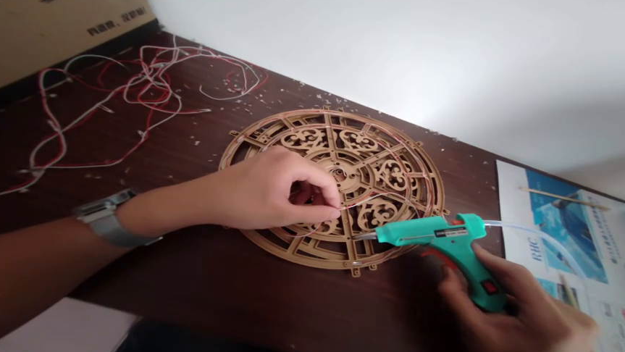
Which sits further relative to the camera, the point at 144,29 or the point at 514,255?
the point at 144,29

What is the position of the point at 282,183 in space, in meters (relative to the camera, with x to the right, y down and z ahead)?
(-0.023, 0.007, 0.183)

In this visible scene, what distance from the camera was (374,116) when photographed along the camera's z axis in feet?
1.177

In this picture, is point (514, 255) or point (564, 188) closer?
point (514, 255)

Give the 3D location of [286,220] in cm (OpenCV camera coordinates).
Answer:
(-2.0, 4.7, 18.6)

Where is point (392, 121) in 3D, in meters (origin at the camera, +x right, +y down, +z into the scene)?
(0.128, -0.115, 0.364)

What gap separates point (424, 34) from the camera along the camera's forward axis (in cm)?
36.8

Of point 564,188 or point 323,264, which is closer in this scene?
point 323,264

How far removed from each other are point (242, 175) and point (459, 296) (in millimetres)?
223

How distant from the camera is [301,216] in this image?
19.4 cm

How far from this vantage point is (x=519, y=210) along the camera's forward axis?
33.4 cm

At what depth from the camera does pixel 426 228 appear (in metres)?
0.223

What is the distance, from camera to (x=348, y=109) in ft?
1.157

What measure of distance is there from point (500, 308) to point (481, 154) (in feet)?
0.964

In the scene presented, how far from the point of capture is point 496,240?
0.298 meters

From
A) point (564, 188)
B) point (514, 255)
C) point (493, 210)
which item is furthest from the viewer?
point (564, 188)

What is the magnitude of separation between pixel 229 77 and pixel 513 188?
47.8cm

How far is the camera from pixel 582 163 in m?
0.396

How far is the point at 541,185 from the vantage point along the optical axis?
0.376m

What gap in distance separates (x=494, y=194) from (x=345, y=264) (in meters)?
0.271

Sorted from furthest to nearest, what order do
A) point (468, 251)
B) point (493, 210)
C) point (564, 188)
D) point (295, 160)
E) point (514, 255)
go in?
point (564, 188) > point (493, 210) > point (514, 255) > point (468, 251) > point (295, 160)

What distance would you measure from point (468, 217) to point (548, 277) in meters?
0.205

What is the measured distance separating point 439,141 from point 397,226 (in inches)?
9.06
